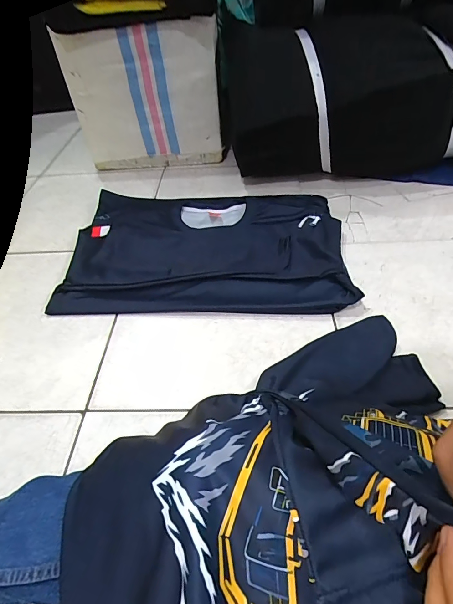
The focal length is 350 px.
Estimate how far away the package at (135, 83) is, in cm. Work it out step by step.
Edge pixels: (49, 36), (216, 36)
True span ≈ 46.0 cm
Apparent span = 216 − 49 = 167 px
Distance = focal length × true span ÷ apparent span = 350 × 46.0 ÷ 167 = 96.4 cm
